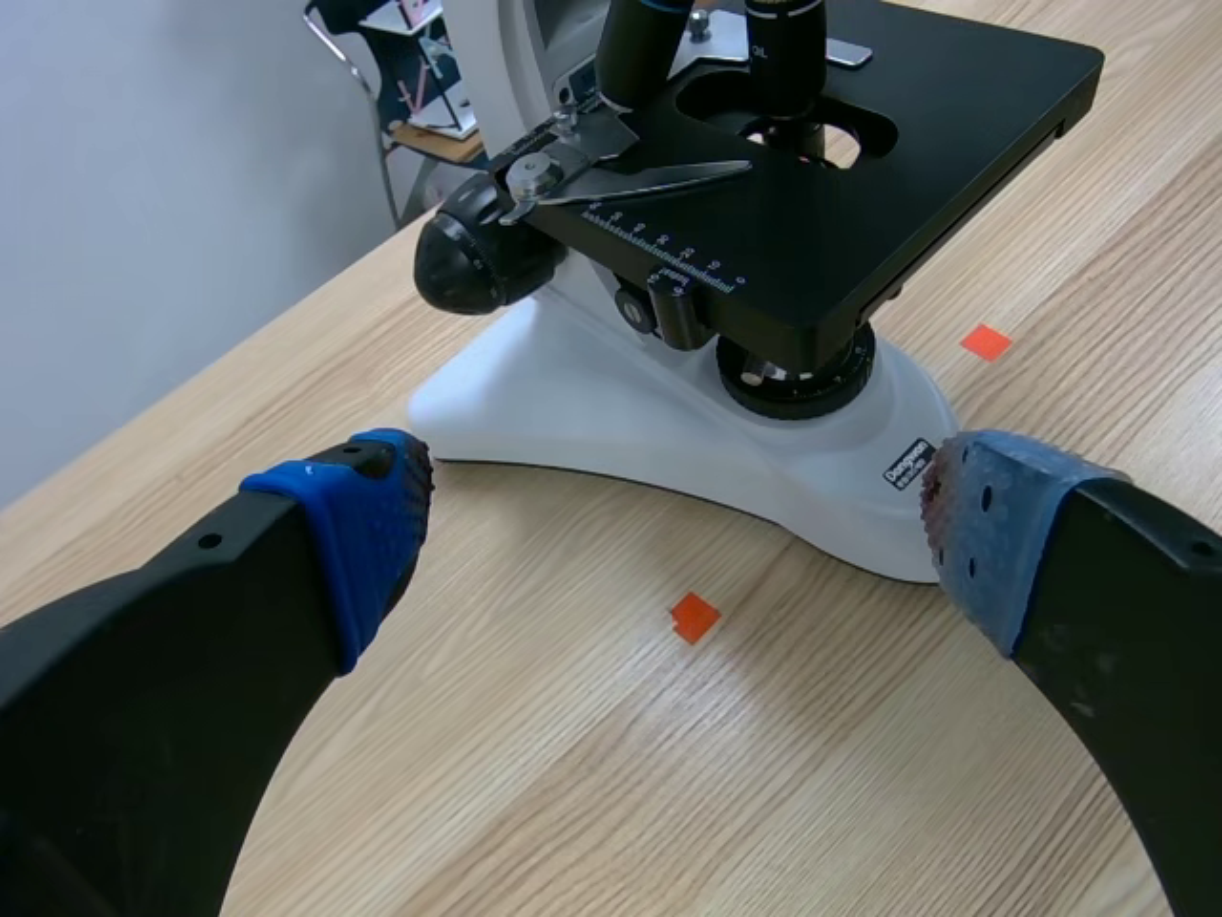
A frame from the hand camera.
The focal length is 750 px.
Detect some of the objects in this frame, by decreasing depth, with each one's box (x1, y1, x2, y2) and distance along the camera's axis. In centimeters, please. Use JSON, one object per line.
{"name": "orange square sticker", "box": [960, 325, 1012, 361], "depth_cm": 39.4}
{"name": "orange square sticker", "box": [672, 592, 720, 644], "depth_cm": 34.4}
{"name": "white and black microscope", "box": [409, 0, 1102, 583], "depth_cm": 21.1}

